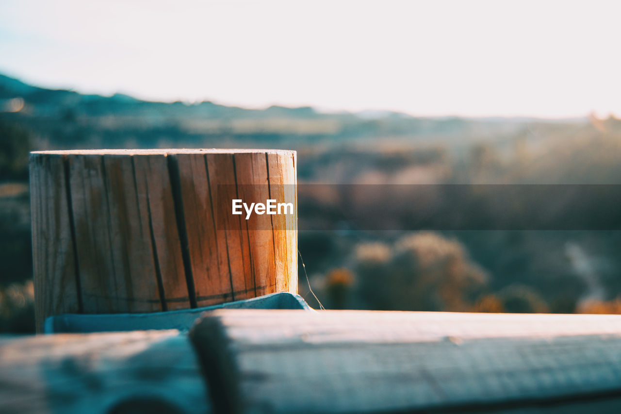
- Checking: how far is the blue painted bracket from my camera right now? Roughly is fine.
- The camera's distance to the blue painted bracket comes out to 210mm.
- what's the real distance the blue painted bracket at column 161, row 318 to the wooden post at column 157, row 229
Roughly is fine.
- Measured point to point, the blue painted bracket at column 161, row 318 and the wooden post at column 157, row 229 are 34mm apart.
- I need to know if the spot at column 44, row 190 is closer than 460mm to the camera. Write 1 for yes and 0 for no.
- 1
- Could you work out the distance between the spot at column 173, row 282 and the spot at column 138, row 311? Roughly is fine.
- The straight-line distance between the spot at column 173, row 282 and the spot at column 138, row 311 is 17mm.
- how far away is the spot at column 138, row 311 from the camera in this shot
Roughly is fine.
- The depth of the spot at column 138, row 311 is 218mm.
